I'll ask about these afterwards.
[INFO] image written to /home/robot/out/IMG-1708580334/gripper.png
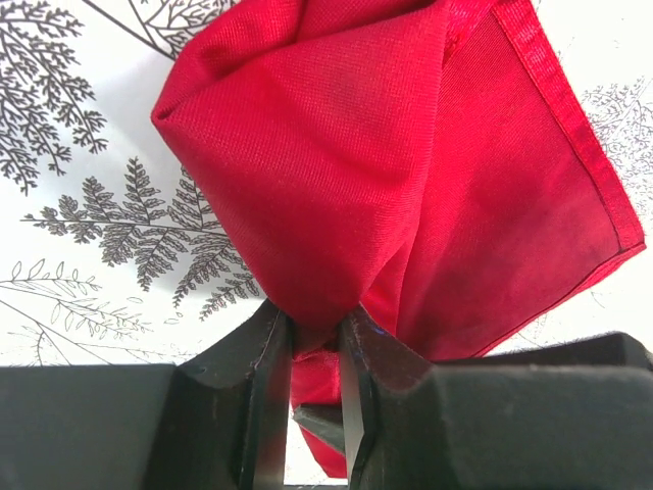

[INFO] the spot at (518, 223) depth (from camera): 153 mm
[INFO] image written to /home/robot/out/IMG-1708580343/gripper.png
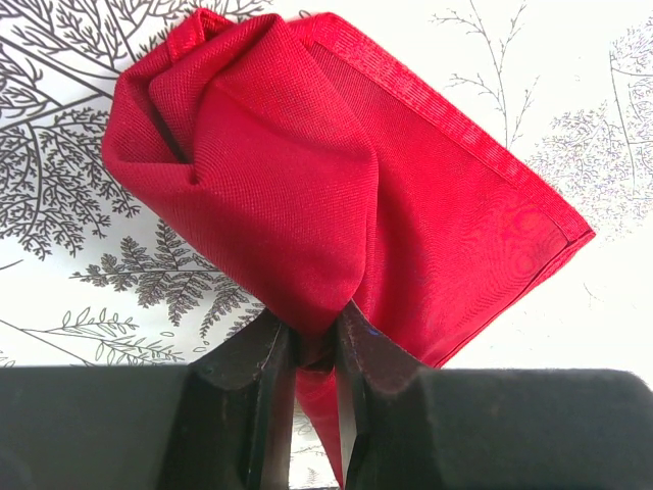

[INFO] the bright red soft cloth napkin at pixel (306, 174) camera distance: 109 mm
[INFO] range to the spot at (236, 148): 101 mm
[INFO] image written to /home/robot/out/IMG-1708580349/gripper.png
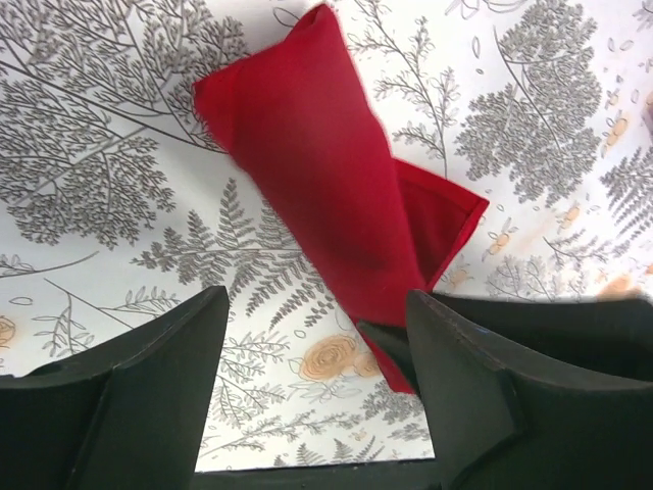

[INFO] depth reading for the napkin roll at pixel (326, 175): 149 mm
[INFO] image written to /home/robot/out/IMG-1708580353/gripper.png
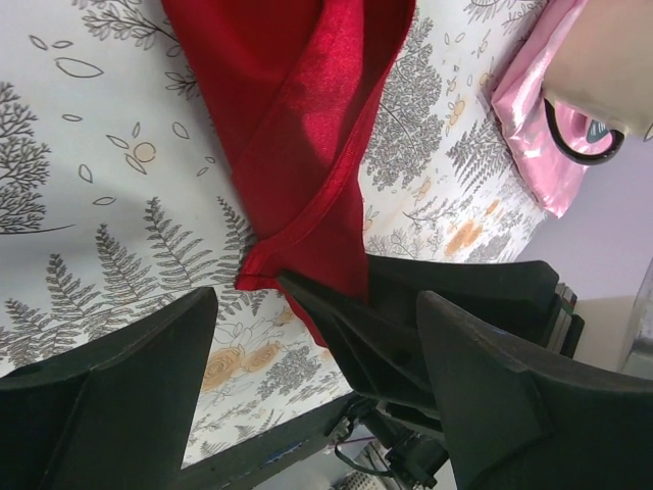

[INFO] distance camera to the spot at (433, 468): 517 mm
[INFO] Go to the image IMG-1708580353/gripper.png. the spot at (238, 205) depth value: 178 mm
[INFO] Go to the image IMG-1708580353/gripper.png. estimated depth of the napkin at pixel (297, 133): 132 mm
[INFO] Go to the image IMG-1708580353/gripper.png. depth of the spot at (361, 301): 202 mm
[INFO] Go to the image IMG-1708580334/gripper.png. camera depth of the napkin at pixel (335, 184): 98 mm
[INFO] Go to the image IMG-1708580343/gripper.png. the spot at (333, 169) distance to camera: 113 mm
